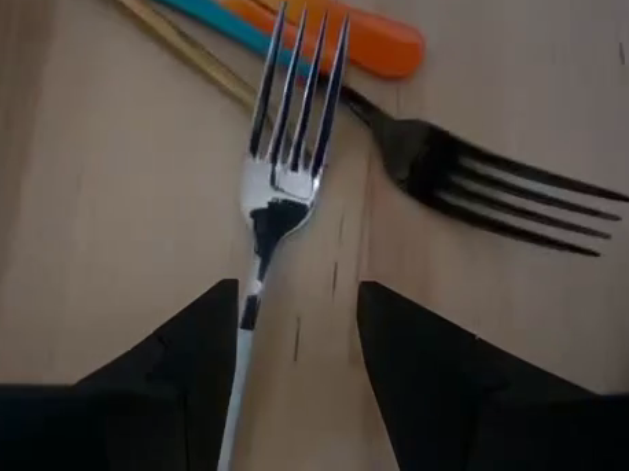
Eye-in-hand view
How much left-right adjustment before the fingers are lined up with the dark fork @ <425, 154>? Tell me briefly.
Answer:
4.0 cm right, approximately.
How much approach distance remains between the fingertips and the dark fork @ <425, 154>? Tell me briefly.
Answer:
Around 4.4 cm to go.
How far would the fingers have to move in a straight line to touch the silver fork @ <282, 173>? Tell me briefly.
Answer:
4.8 cm from the fingertips.
